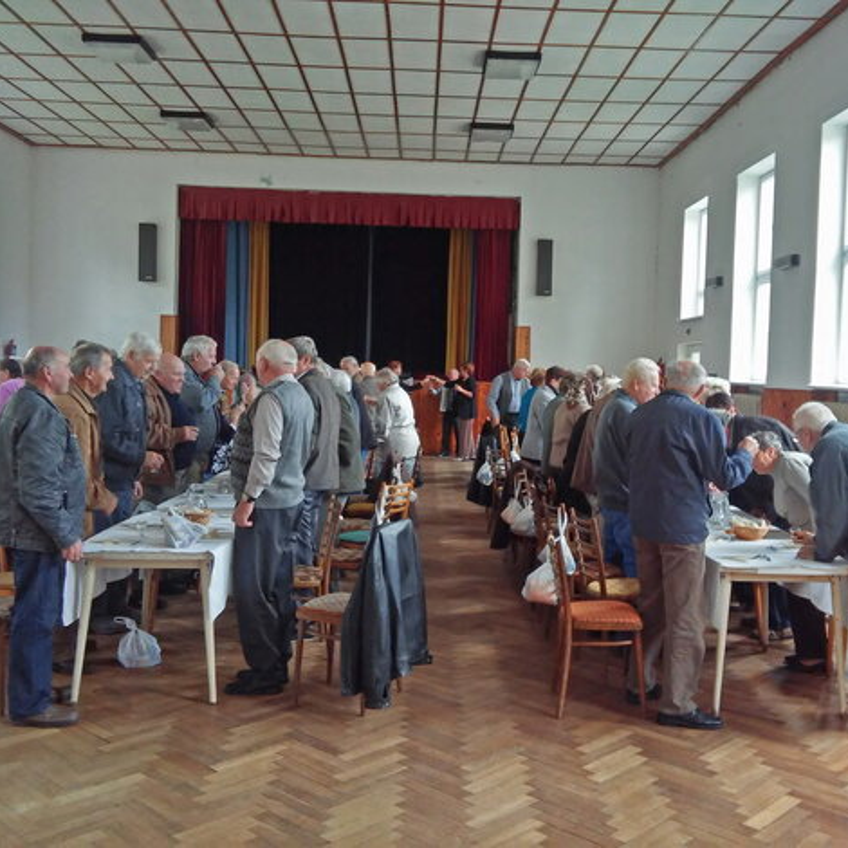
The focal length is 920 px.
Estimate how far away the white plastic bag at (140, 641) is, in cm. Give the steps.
Endpoints: (130, 619), (130, 669)
Physical span ≈ 24.6 cm
Apparent span = 669 − 619 = 50 px
Depth = focal length × physical span ÷ apparent span = 920 × 24.6 ÷ 50 = 452.6 cm
